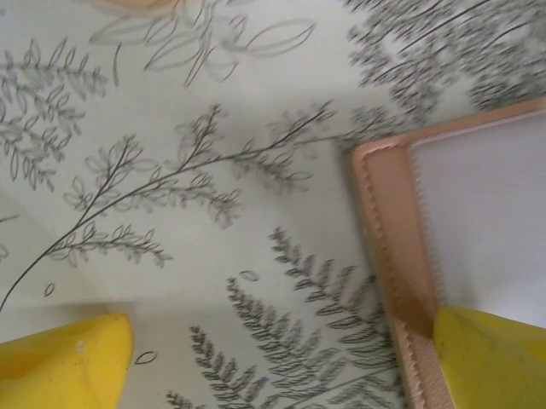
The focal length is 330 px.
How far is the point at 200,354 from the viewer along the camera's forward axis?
9.8 centimetres

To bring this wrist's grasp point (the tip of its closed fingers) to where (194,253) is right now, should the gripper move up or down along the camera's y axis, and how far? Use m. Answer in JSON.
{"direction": "up", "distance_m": 0.020}

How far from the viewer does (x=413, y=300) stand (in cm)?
9.9

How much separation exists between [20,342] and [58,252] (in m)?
0.028

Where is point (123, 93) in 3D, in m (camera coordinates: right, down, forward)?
(-0.044, -0.032, 0.096)

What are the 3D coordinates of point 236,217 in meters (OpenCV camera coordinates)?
(-0.012, 0.004, 0.098)

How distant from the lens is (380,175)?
0.099 meters

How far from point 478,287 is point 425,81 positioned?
0.213 feet

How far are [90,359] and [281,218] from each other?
0.194ft

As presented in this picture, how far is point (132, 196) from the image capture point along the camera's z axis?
0.096m

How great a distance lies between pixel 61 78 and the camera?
3.73 inches

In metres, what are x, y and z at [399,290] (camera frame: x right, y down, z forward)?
(0.037, 0.025, 0.099)

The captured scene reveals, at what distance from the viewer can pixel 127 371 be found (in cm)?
9.8

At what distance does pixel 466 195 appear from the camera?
10.0 centimetres

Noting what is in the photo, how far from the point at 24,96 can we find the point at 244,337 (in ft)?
0.311

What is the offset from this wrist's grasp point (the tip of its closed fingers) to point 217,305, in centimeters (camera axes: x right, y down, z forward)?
(-1.9, -0.5, 0.5)

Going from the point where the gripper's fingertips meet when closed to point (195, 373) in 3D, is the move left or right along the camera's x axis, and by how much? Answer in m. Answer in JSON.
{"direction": "left", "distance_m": 0.026}

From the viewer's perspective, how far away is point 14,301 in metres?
0.096

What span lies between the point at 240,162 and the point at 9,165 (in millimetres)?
66

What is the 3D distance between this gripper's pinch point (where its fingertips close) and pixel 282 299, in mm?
8

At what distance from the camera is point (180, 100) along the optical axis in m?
0.096

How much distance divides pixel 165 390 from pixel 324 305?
0.176 feet
